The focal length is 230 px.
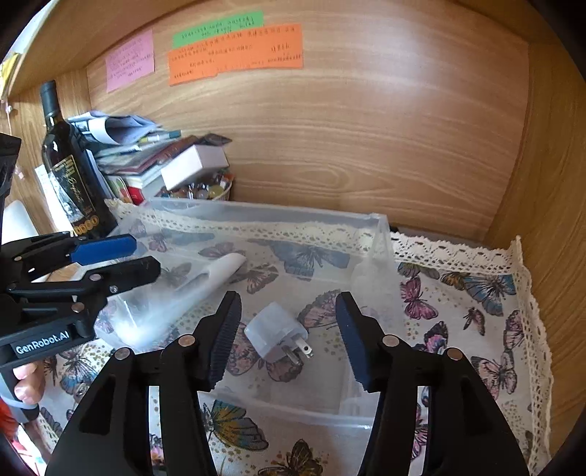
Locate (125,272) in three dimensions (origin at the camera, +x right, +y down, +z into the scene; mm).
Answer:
(-95, 18, 107)

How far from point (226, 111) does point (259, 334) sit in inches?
11.20

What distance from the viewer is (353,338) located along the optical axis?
0.08 m

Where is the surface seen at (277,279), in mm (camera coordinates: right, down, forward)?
(-11, 38, 228)

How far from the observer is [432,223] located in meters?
0.29

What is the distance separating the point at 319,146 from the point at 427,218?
190 millimetres

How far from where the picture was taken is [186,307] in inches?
7.62

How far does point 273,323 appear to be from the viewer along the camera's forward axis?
0.16 m

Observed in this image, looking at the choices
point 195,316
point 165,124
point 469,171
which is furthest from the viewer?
point 165,124

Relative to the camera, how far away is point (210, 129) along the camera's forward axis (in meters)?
0.29

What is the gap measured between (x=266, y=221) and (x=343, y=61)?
0.22 m

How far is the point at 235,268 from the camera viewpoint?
0.22m

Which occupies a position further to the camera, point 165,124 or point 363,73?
point 165,124

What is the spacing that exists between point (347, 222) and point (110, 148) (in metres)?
0.35

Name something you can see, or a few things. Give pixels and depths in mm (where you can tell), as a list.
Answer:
- clear plastic bin (377, 234)
- dark wine bottle (70, 172)
- white plug adapter (278, 333): 151 mm

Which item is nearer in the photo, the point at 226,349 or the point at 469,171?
the point at 226,349

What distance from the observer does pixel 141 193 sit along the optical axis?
0.26m

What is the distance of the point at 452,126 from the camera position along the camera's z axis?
0.20 m
